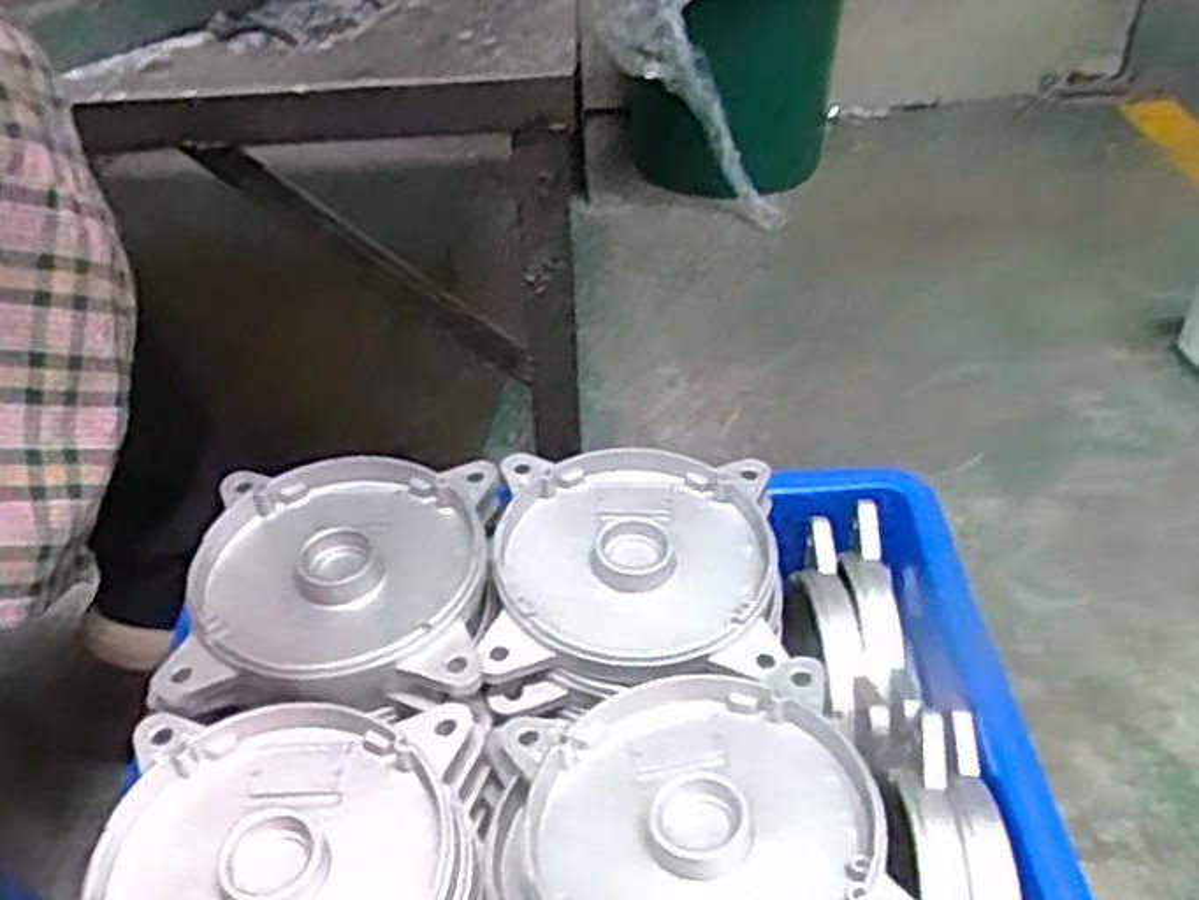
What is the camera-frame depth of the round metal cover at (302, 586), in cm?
54.9
